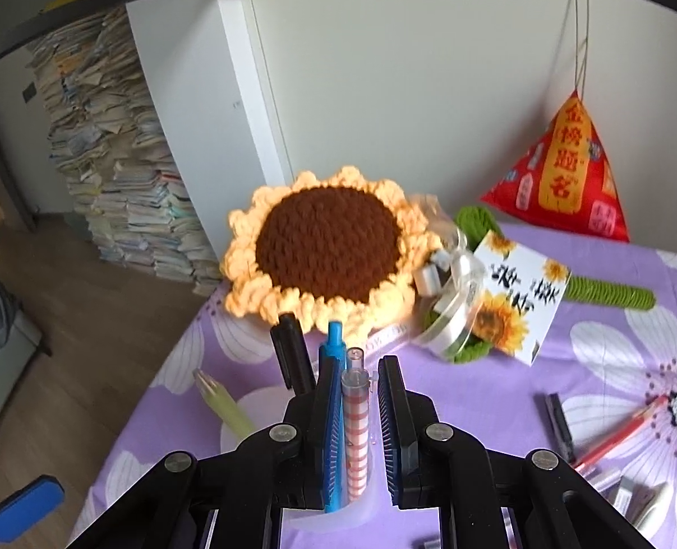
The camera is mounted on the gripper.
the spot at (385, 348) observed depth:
27cm
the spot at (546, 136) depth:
39cm
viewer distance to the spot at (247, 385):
27cm
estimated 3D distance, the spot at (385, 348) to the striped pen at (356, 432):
15cm
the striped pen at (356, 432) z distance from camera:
12cm
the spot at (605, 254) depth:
30cm
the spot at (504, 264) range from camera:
28cm
